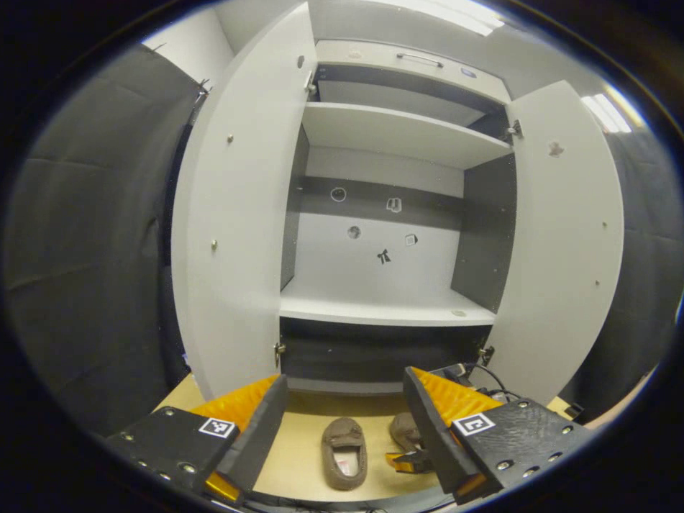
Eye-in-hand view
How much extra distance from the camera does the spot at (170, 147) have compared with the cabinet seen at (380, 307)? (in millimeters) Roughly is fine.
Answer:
295 mm
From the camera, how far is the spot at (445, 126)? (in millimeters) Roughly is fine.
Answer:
415 mm
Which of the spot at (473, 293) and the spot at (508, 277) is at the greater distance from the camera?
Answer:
the spot at (473, 293)
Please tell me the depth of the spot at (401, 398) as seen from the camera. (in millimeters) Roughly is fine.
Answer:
517 mm
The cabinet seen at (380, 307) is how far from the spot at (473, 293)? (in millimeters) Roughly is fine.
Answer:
287 mm
